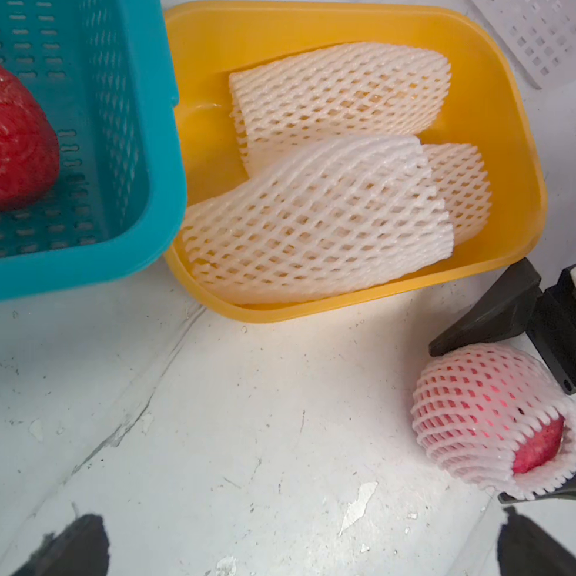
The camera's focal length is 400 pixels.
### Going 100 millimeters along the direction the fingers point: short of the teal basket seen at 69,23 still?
Yes

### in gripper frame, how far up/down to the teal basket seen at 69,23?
Up: 128 millimeters

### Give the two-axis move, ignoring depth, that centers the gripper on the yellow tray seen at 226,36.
Left: 46 millimeters, up: 118 millimeters

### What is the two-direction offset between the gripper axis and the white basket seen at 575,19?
Right: 193 millimeters, up: 137 millimeters

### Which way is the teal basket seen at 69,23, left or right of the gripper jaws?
Left

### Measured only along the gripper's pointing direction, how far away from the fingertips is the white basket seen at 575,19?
Roughly 284 millimeters

